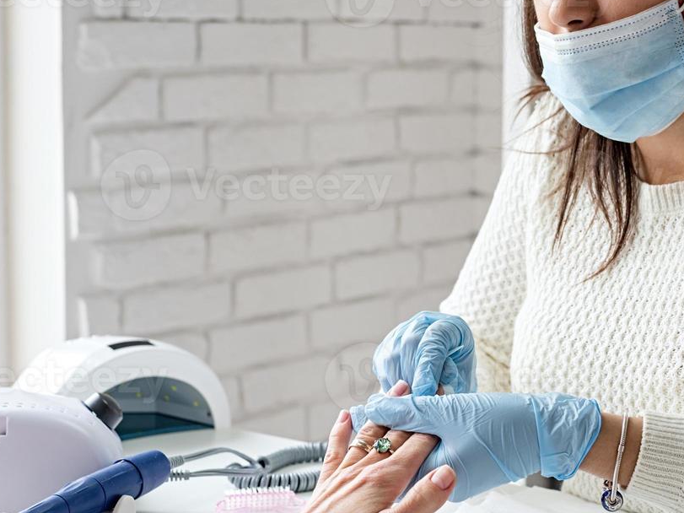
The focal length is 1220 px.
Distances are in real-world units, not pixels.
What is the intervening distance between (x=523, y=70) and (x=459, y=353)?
1.99 feet

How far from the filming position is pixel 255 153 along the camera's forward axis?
2270 millimetres

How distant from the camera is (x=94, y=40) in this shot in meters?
2.00

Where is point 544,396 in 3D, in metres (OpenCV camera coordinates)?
(0.19, 0.13, 1.17)

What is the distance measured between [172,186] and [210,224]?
11cm

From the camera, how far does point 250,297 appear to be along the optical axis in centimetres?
230

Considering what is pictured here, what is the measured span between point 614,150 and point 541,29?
7.2 inches

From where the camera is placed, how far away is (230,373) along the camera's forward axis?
228 cm

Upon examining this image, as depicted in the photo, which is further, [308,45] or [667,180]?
[308,45]

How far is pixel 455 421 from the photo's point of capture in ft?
3.73

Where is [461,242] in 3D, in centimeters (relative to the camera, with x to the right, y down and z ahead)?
(27, -3, 275)

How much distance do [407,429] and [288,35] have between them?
1.29m

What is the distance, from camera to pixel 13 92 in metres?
2.03

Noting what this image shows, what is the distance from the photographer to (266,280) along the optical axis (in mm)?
2325

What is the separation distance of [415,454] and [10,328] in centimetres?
115

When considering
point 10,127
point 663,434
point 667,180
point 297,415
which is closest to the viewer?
point 663,434

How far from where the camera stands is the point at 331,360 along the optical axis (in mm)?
2478

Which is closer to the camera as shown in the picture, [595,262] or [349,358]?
[595,262]

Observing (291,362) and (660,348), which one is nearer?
(660,348)

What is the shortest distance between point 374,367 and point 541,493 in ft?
0.78

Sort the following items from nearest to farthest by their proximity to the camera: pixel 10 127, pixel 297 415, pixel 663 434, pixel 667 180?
pixel 663 434, pixel 667 180, pixel 10 127, pixel 297 415

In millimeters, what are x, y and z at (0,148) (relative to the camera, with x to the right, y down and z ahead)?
(-562, -178, 2047)

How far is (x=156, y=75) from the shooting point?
6.88 ft
